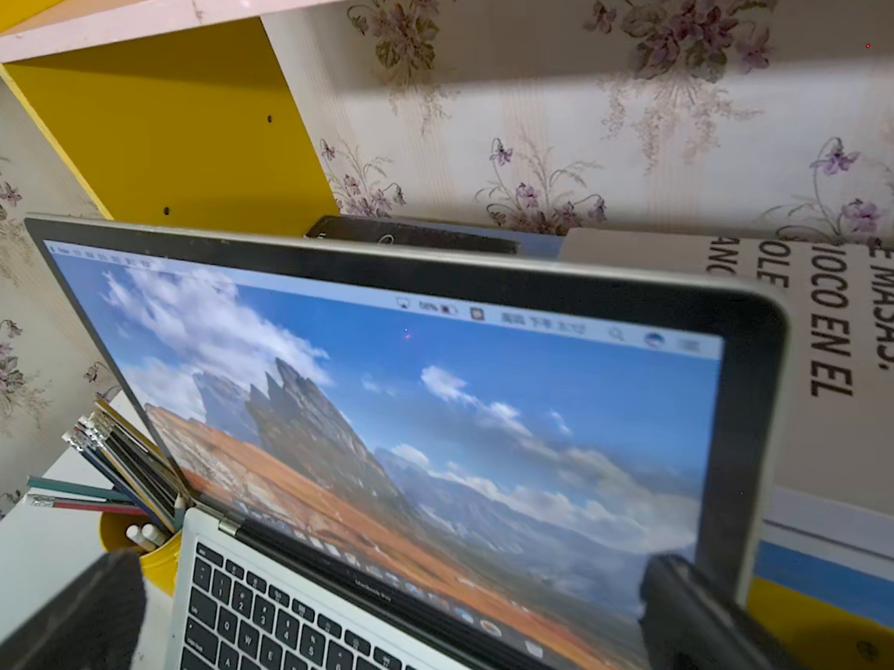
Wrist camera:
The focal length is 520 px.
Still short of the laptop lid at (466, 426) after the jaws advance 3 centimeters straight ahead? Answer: yes
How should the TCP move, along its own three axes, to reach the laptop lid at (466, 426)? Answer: Move the gripper 2.6 centimeters right, 2.2 centimeters down and 6.4 centimeters forward.
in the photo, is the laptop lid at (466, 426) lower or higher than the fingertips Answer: The laptop lid at (466, 426) is higher in the photo.
